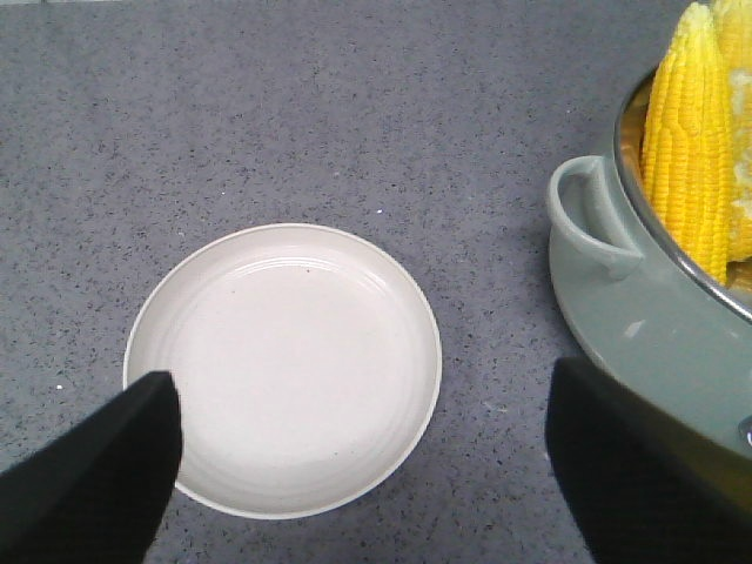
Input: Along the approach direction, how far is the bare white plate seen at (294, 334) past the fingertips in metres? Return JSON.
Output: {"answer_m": 0.242}
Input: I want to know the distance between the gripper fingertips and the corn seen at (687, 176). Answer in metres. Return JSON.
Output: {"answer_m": 0.277}
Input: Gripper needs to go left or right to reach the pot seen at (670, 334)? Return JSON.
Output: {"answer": "right"}
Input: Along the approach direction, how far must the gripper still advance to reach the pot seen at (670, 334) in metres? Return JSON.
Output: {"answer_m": 0.162}
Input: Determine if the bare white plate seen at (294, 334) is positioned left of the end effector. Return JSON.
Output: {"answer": true}
